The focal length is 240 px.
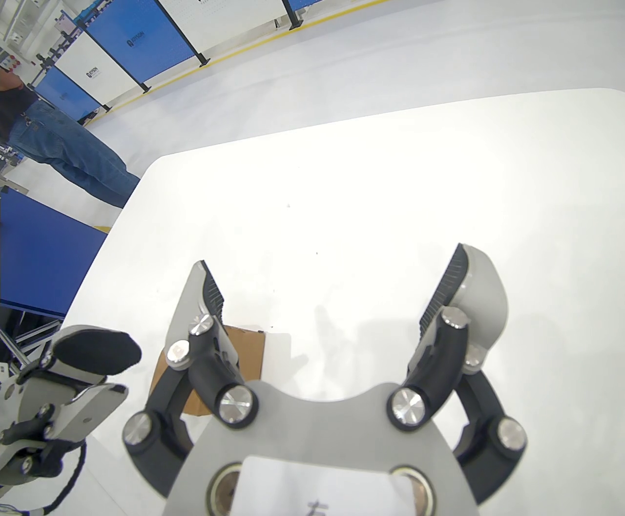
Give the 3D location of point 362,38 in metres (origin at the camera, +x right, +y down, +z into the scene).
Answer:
(0.355, -1.720, 1.864)

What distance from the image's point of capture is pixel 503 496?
16.3 centimetres

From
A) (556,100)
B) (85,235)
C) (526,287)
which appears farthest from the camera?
(85,235)

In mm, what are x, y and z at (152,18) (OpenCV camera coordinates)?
(-2117, -2910, 2682)

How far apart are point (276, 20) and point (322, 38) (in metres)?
1.060

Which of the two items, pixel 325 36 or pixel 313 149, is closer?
pixel 313 149

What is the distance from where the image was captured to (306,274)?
12.35 inches

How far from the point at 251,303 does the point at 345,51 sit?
2.313m

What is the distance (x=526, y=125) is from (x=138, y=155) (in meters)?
3.323

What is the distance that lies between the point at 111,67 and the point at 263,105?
3.343m

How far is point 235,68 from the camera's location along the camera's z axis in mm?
2620

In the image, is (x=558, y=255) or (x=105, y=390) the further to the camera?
(x=558, y=255)

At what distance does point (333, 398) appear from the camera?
238 mm

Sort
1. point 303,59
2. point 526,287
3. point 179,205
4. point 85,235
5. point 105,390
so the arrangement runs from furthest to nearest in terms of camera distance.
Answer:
point 303,59, point 85,235, point 179,205, point 526,287, point 105,390

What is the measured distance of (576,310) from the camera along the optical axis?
7.81 inches

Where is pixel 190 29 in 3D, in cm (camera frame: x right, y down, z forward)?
(-163.3, -277.7, 277.1)

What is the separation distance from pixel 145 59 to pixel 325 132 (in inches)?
177.69

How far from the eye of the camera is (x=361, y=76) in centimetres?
164.0

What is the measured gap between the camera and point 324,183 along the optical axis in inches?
14.72

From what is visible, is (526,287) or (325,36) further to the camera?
(325,36)

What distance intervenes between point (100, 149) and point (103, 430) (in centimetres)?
154.8

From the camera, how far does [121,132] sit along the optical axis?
3.217 meters

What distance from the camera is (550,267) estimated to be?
220 mm
